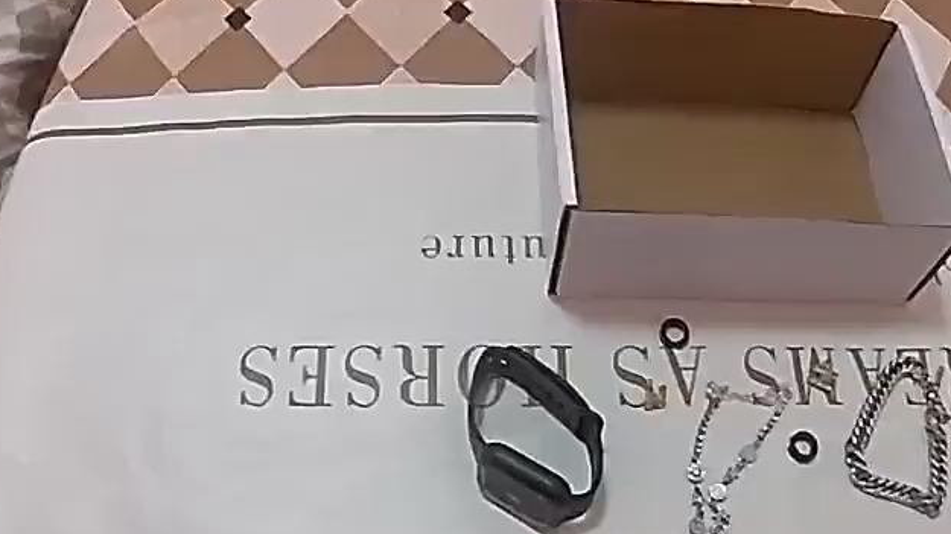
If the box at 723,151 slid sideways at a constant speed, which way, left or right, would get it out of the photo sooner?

right

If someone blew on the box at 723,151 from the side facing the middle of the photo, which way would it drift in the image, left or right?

right

